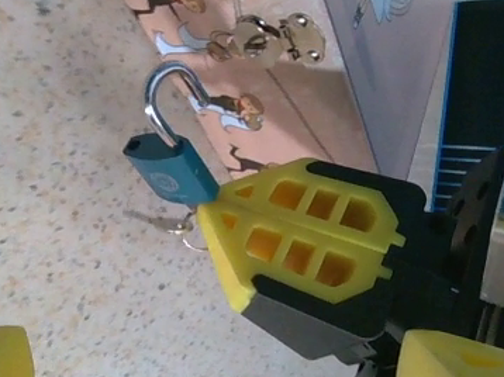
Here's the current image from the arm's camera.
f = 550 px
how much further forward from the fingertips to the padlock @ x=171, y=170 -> 8.3 cm along the approach axis.
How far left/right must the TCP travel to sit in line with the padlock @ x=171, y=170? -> From here, 1.4 cm to the left.
